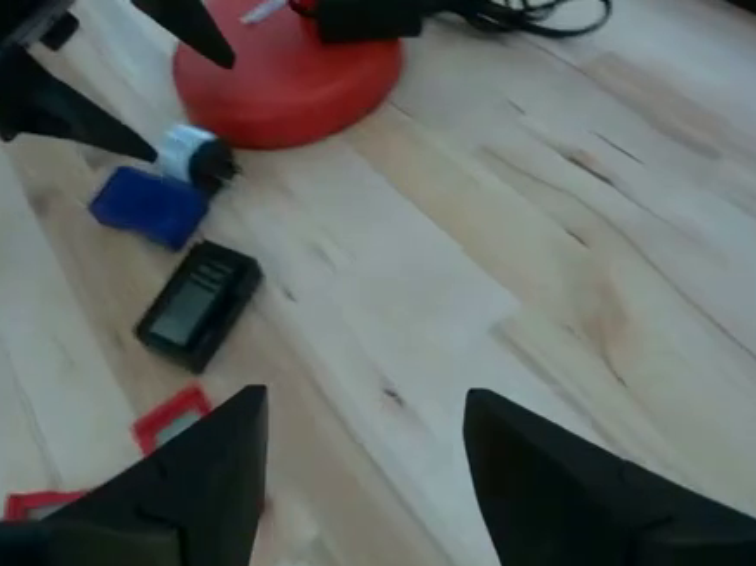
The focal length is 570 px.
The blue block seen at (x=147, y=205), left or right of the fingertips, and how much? left by 10.3 centimetres
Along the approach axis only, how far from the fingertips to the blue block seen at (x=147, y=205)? 21.5 centimetres
